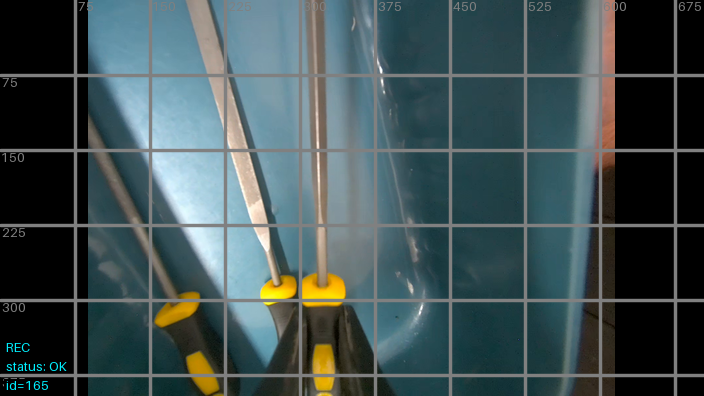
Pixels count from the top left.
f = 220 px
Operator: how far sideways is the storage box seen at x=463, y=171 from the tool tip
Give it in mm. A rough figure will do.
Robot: Something like 52 mm right.
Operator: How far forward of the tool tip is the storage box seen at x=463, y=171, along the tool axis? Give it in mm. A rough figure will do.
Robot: About 18 mm.
